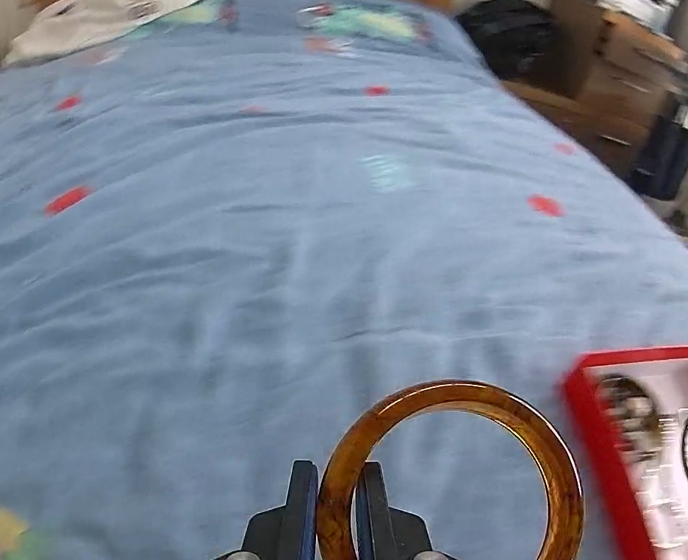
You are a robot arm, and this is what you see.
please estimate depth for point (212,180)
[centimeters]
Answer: about 45.1 centimeters
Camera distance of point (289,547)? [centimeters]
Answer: about 7.6 centimeters
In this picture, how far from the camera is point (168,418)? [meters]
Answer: about 0.246 meters
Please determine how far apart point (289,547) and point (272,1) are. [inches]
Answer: about 56.6 inches
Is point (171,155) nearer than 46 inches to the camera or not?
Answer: yep
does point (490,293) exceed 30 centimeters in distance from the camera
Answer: yep
